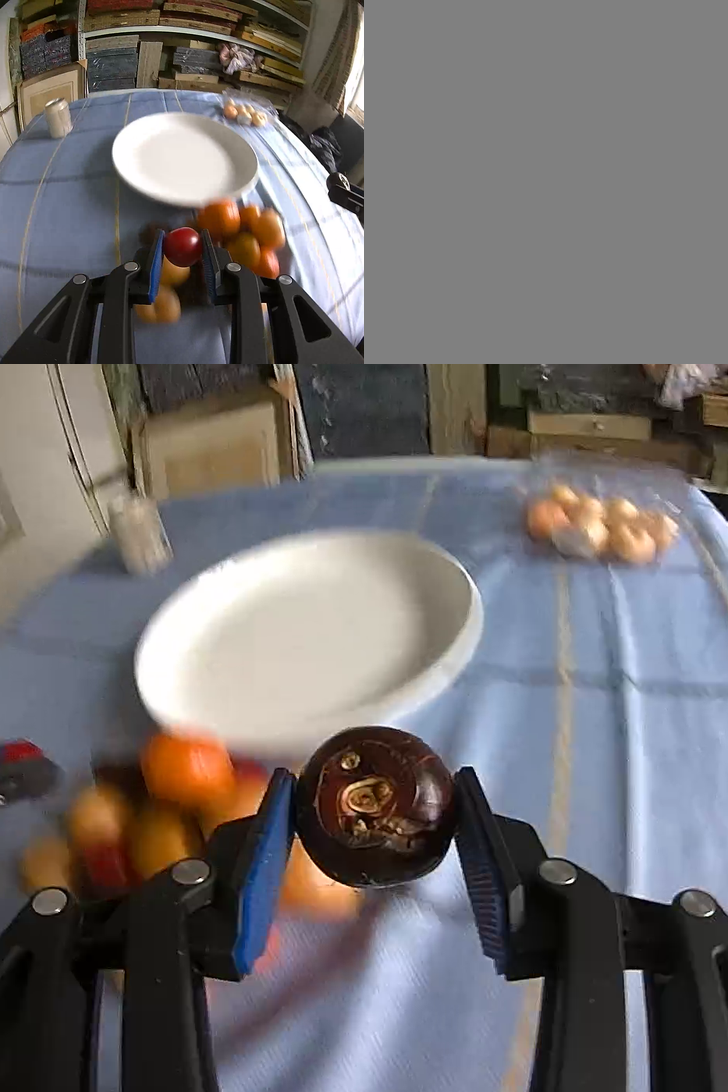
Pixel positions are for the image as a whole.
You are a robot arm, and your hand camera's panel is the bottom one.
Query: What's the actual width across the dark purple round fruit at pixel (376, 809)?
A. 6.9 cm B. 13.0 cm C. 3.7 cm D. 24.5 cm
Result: C. 3.7 cm
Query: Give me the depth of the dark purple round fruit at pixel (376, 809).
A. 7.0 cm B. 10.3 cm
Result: B. 10.3 cm
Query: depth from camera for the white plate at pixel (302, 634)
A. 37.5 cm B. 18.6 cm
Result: A. 37.5 cm
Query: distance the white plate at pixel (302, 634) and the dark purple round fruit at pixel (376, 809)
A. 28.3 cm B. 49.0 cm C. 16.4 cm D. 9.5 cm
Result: A. 28.3 cm
